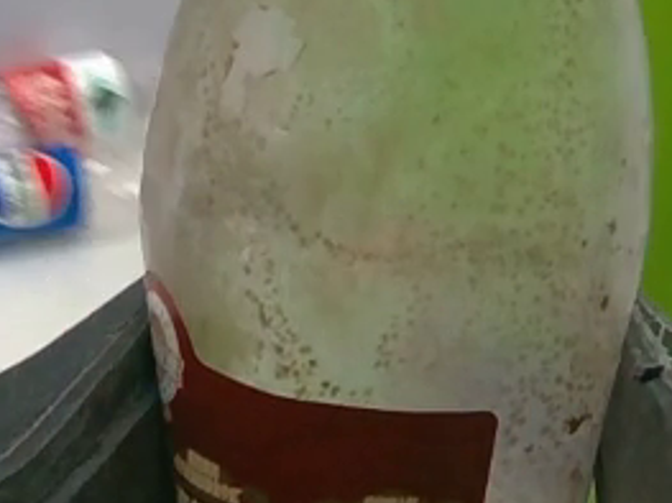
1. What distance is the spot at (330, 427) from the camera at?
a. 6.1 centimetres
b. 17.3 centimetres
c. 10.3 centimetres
c.
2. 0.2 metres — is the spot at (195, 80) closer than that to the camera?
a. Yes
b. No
a.
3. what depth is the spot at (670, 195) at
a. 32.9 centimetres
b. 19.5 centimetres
a.
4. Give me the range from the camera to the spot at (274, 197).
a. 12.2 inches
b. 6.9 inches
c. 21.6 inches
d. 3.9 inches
d.
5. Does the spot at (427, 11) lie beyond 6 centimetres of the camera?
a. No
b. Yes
b.
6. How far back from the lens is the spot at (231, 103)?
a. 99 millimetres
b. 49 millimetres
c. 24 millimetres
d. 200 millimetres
a.
